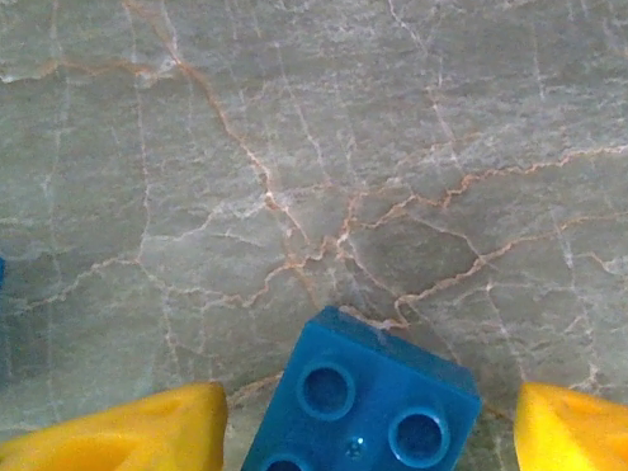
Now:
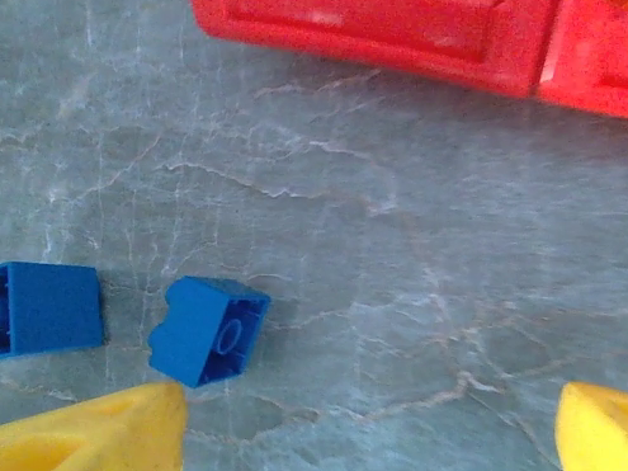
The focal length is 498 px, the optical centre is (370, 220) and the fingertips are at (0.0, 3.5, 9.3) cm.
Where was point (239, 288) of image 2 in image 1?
out of view
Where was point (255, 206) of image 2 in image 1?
out of view
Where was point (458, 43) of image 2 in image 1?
out of view
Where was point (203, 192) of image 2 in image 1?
out of view
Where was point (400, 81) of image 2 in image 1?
out of view
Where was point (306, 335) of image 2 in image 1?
[77, 308]
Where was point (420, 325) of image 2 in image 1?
[258, 249]
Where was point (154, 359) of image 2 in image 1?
out of view
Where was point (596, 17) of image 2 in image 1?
out of view
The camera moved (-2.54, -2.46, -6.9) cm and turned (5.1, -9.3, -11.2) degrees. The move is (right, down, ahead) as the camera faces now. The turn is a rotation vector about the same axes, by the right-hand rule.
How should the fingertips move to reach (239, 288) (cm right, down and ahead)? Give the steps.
Match in image 1: out of view, so can't triangulate
Estimated depth ≈ 17.7 cm
Right of the camera = (x − centre x) × depth ÷ focal length = (239 − 370) × 17.7 ÷ 498 = -4.7 cm
Down from the camera = (y − centre y) × depth ÷ focal length = (288 − 220) × 17.7 ÷ 498 = 2.4 cm
From the fingertips = (right, down, depth) − fingertips = (-4.7, 2.4, 17.7) − (0.0, 3.5, 9.3) = (-4.7, -1.1, 8.4) cm
Between the fingers? no
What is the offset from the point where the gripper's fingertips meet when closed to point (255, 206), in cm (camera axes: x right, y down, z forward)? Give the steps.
Match in image 1: out of view, so can't triangulate
Estimated depth ≈ 19.6 cm
Right of the camera = (x − centre x) × depth ÷ focal length = (255 − 370) × 19.6 ÷ 498 = -4.5 cm
Down from the camera = (y − centre y) × depth ÷ focal length = (206 − 220) × 19.6 ÷ 498 = -0.6 cm
From the fingertips = (right, down, depth) − fingertips = (-4.5, -0.6, 19.6) − (0.0, 3.5, 9.3) = (-4.5, -4.1, 10.3) cm
Between the fingers? no
